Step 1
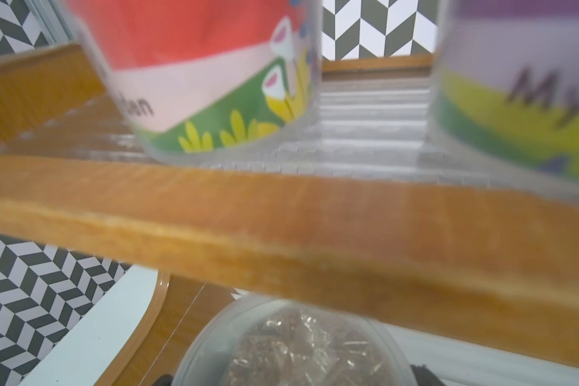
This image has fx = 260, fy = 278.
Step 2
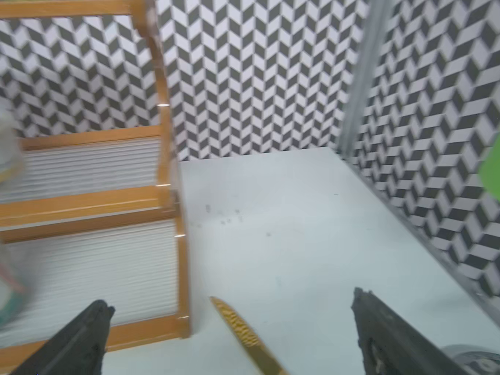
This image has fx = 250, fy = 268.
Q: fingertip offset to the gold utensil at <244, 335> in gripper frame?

Right 2.8 centimeters; down 20.1 centimeters; forward 10.8 centimeters.

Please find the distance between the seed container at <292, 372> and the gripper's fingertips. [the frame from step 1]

1.5 centimeters.

